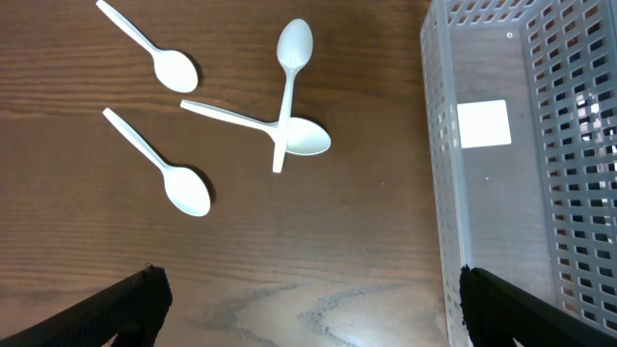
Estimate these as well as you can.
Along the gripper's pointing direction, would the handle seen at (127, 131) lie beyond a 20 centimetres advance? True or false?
true
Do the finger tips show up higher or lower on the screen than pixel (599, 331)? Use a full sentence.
The finger tips are higher in the frame.
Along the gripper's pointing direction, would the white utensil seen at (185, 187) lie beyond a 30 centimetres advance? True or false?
false
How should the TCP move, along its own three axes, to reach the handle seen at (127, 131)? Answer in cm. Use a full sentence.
It's 19.8 centimetres left, 3.5 centimetres down and 25.1 centimetres forward in the gripper's frame.
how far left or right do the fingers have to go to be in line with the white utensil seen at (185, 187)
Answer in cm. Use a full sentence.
Lining my fingers up with the white utensil seen at (185, 187) takes a sideways move of 12.8 centimetres left.
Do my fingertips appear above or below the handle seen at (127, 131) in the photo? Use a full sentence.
The fingertips appear below the handle seen at (127, 131) in the photo.
